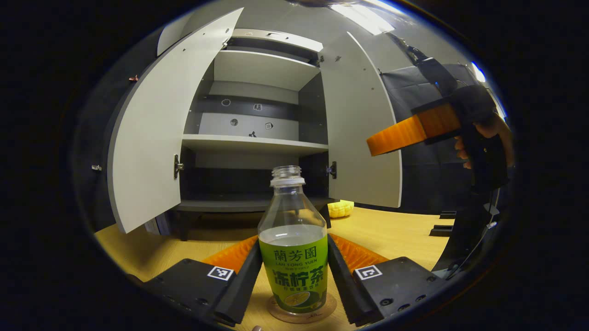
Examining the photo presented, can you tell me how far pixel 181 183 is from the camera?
33.6 centimetres

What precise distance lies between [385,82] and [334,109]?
108.2 centimetres

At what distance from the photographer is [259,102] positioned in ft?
2.225

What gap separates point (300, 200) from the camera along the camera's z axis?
0.122 metres

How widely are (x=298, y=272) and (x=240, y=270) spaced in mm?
47

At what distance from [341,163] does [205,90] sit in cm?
64.3

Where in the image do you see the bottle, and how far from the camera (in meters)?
(293, 239), 0.099 meters

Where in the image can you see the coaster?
[301, 312]

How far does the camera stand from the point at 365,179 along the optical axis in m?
0.358

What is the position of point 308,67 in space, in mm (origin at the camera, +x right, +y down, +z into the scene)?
(67, -532, 538)

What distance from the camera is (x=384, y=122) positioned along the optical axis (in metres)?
0.296

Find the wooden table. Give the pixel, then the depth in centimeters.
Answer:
[395, 234], 35.3 centimeters

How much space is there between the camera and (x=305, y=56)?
0.584 metres

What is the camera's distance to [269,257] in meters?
0.100

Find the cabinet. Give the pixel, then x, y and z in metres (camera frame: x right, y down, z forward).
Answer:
(257, 147), at (-0.119, -0.076, 0.467)

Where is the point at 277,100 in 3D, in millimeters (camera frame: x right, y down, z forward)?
(-92, -411, 720)

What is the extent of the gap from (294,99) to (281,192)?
0.797m

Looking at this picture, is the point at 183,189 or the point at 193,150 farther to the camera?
the point at 193,150

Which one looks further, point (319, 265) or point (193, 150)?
point (193, 150)

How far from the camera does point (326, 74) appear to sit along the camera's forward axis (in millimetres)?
490
